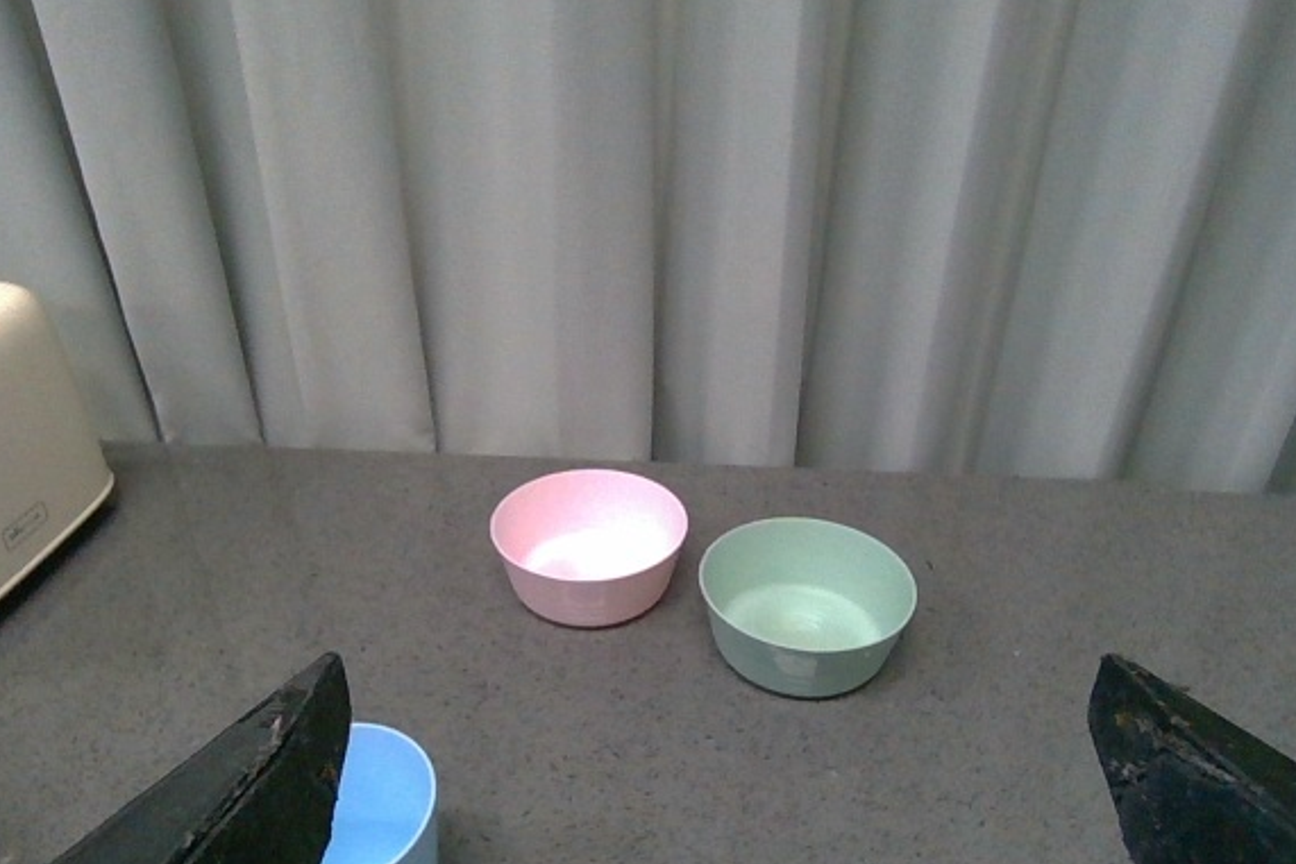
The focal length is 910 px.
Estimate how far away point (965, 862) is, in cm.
39.7
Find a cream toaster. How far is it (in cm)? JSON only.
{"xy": [3, 470], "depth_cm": 54.0}
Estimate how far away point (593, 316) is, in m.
0.65
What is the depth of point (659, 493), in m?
0.59
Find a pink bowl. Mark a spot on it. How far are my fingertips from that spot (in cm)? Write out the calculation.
Where the fingertips would meet: at (698, 678), depth ≈ 10.0 cm
Pink bowl: at (588, 538), depth ≈ 60.7 cm
Forward = object depth - fingertip depth = 60.7 - 10.0 = 50.7 cm
Right of the fingertips ≈ -3.4 cm
Down from the fingertips ≈ 2.0 cm
Straight-line distance = sqrt(forward^2 + right^2 + down^2) = sqrt(50.7^2 + (-3.4)^2 + 2.0^2) = 50.9 cm
